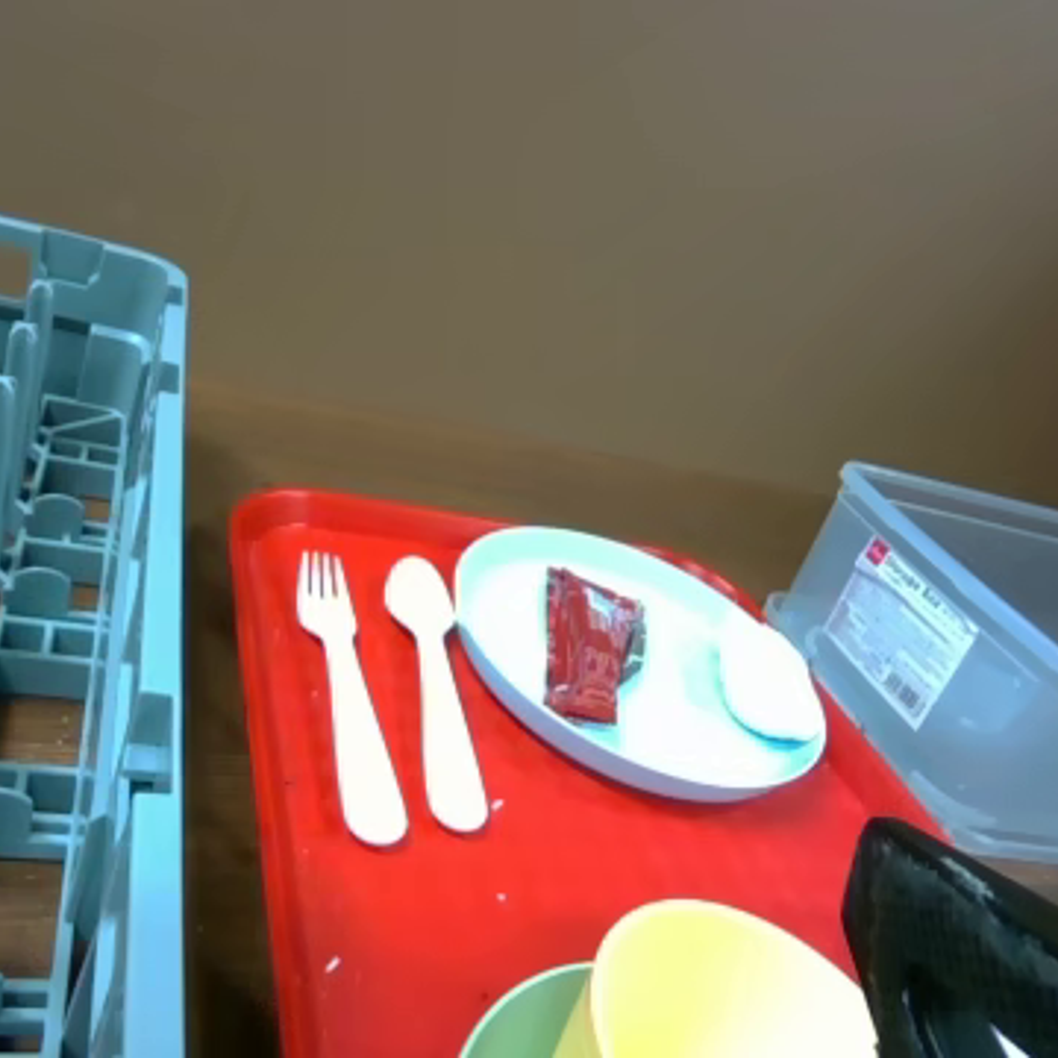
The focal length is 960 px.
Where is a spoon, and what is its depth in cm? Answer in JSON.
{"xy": [421, 603], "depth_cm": 43.5}
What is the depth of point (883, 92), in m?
0.60
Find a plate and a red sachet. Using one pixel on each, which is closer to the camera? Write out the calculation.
Plate: at (674, 750), depth ≈ 41.1 cm
Red sachet: at (598, 618), depth ≈ 46.6 cm
Depths: 41.1 < 46.6
Closer to the camera: plate
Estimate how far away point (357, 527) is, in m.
0.49
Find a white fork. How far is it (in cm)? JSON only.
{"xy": [362, 759], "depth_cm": 34.7}
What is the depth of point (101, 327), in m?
0.47
